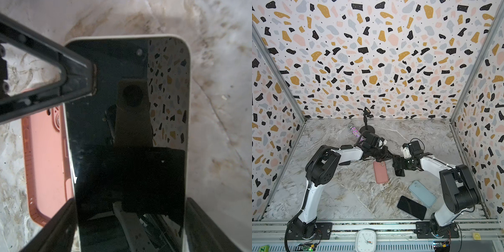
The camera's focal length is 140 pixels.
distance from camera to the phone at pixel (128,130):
3.3 inches
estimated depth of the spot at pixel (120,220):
3.5 inches
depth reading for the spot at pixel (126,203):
3.5 inches
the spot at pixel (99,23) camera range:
4.7 inches
